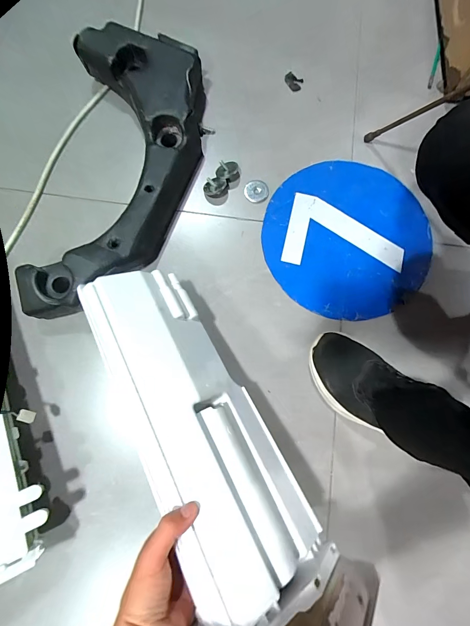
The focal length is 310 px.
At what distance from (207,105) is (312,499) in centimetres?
68.8

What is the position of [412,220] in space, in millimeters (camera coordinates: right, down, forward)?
(309, -161, 546)

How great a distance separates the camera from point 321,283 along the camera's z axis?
528 millimetres

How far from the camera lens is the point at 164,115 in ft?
1.645

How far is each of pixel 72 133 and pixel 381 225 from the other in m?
0.571

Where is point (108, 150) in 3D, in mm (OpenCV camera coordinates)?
(-231, -297, 574)

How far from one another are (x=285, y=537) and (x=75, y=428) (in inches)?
13.27

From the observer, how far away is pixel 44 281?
0.467 metres

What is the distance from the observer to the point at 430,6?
67.3cm

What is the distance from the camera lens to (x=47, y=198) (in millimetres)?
545

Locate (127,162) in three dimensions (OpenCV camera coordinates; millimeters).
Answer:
(-200, -281, 586)

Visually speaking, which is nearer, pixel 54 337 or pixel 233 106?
pixel 54 337

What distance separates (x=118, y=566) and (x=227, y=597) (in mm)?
259

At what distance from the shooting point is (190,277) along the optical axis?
20.66 inches

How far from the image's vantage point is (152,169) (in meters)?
0.507

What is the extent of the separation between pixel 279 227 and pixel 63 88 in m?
0.441

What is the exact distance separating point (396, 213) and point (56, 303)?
0.576 metres

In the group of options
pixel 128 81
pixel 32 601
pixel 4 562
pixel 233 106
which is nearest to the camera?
pixel 4 562

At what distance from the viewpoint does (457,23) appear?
21.65 inches

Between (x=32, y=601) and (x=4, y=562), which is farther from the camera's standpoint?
(x=32, y=601)

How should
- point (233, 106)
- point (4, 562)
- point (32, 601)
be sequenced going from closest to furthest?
1. point (4, 562)
2. point (32, 601)
3. point (233, 106)

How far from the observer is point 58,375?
1.625ft
